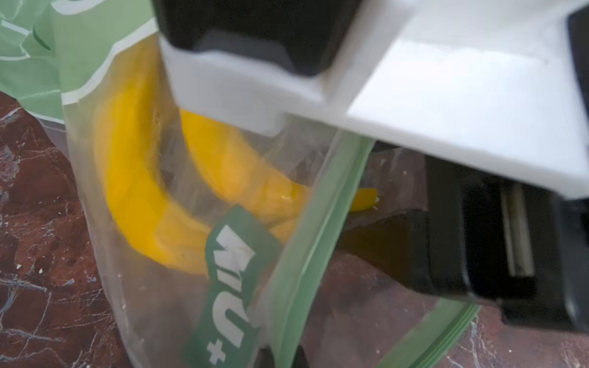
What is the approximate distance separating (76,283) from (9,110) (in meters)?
0.139

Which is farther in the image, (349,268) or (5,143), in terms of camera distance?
(5,143)

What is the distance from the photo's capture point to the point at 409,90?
6.0 cm

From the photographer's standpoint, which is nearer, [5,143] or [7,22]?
[7,22]

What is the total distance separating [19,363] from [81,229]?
71mm

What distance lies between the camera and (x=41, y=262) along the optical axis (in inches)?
7.39

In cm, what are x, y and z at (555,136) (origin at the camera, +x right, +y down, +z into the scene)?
(5.4, -0.9, 6.8)

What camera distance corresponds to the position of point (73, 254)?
188 mm

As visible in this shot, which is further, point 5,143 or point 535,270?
point 5,143

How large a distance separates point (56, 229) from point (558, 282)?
0.237m

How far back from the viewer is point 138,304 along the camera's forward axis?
17.5 cm

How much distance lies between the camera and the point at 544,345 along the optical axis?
159 millimetres

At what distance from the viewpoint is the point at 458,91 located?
0.063 metres

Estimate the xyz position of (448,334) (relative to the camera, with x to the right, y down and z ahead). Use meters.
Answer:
(0.074, 0.068, 0.160)

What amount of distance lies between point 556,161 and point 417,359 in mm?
123

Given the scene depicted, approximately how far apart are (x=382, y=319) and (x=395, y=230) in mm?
82

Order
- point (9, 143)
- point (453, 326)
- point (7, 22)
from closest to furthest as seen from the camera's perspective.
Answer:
1. point (453, 326)
2. point (7, 22)
3. point (9, 143)

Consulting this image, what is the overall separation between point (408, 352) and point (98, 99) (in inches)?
7.87

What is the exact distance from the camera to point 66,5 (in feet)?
0.577

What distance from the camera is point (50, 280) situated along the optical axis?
18.4 cm

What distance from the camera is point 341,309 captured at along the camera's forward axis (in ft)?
0.554

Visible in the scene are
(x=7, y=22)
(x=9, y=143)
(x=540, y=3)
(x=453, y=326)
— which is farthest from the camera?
(x=9, y=143)

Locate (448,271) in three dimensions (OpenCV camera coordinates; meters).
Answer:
(0.037, 0.020, 0.080)
